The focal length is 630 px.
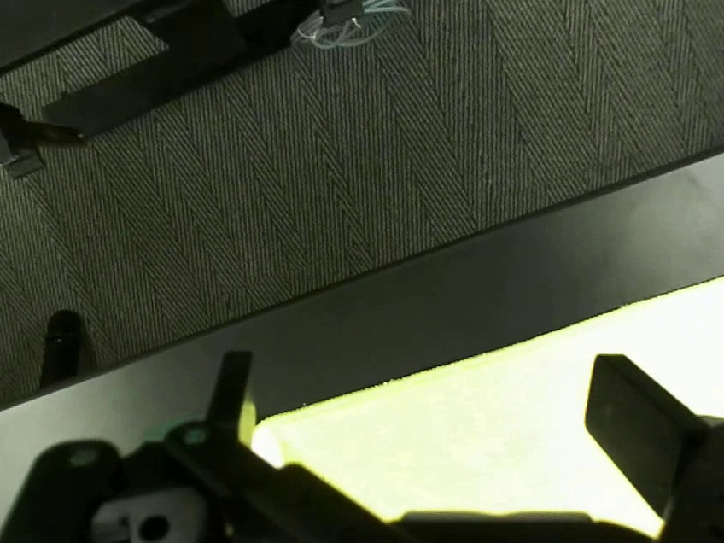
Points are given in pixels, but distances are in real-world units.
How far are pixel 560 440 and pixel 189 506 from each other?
0.34 metres

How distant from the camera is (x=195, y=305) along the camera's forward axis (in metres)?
1.12

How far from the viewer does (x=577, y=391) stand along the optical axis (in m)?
0.40

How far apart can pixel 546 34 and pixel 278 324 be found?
86.2 cm

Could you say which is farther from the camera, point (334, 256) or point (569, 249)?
point (334, 256)

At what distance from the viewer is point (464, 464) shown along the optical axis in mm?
407

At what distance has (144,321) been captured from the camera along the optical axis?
1.13 m

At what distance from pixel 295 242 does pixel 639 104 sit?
611 millimetres

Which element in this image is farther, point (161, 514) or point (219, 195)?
point (219, 195)

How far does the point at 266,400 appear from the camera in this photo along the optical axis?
15.36 inches

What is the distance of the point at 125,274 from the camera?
1107mm

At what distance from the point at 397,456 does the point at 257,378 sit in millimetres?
103

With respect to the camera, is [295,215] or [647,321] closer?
[647,321]

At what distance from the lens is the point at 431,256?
0.38 meters

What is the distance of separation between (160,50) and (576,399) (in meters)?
0.89

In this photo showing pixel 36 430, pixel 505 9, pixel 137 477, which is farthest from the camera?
pixel 505 9

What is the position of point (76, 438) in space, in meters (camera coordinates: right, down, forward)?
(-0.187, 0.109, 0.392)

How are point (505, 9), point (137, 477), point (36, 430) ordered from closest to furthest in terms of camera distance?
point (137, 477), point (36, 430), point (505, 9)

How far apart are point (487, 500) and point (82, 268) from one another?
3.022 ft

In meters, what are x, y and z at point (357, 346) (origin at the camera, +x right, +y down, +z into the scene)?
(-0.003, 0.046, 0.387)

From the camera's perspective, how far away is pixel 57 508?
0.09m

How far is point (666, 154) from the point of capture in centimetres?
110.1

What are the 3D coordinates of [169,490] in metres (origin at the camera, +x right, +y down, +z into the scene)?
(-0.034, 0.038, 0.106)
